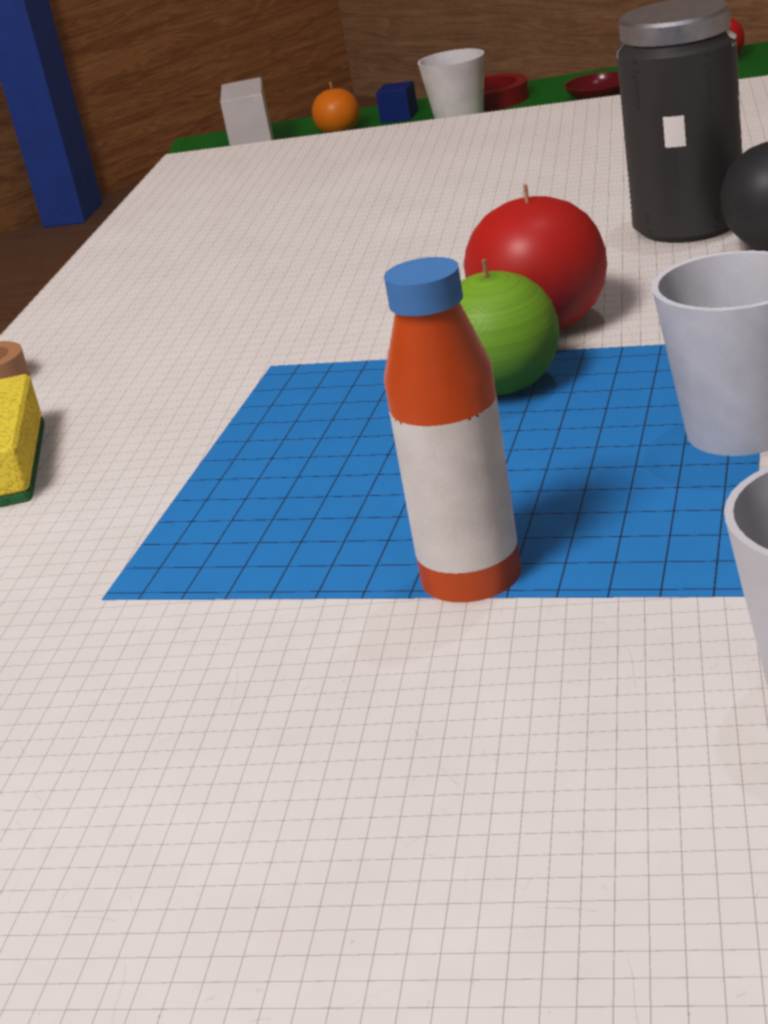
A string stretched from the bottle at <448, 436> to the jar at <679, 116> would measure 42.2 centimetres.
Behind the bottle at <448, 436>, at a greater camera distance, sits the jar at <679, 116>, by 32.7 centimetres.
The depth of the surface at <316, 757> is 56.1 centimetres.
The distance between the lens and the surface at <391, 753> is 55.5 centimetres.
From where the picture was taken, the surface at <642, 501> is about 68.6 centimetres away.
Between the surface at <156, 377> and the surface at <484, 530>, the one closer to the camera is the surface at <484, 530>.
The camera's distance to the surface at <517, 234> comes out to 83.3 centimetres.
